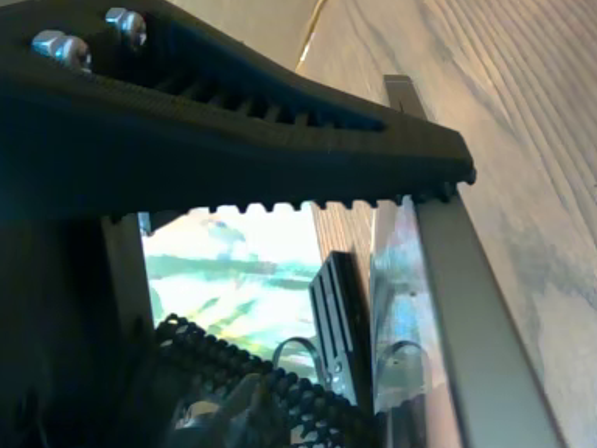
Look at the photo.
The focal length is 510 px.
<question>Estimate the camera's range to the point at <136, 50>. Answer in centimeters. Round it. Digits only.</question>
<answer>9</answer>
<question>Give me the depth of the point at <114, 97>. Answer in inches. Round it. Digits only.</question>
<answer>3</answer>
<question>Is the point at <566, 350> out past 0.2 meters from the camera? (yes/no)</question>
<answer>Yes.</answer>
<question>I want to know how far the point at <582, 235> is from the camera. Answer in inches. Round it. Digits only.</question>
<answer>9</answer>
